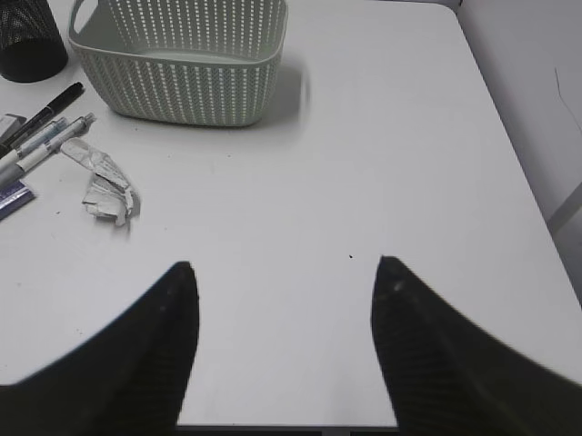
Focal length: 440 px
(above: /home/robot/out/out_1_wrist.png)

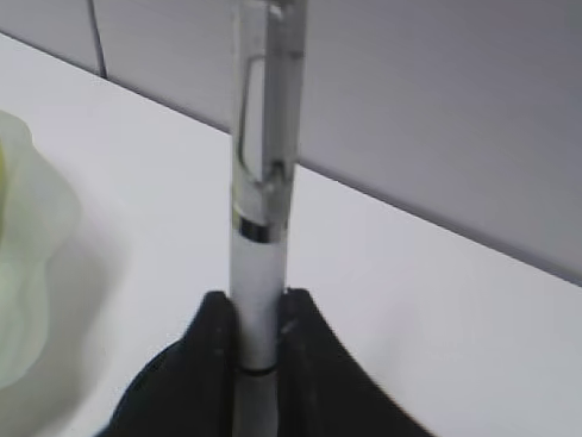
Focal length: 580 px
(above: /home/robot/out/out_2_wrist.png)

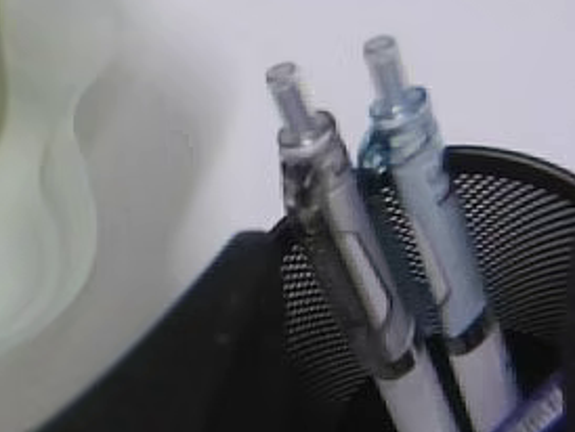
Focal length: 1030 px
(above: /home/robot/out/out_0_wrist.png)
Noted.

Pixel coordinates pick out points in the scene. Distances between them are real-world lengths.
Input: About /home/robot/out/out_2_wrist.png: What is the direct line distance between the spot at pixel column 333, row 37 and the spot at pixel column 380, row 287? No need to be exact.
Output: Best guess: 13 cm.
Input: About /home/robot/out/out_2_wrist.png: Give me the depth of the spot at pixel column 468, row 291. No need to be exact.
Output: Close to 32 cm.
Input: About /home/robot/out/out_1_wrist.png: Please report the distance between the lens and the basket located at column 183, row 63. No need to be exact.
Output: Roughly 40 cm from the viewpoint.
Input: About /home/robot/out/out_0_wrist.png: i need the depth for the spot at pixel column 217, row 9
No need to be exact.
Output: It's about 33 cm away.
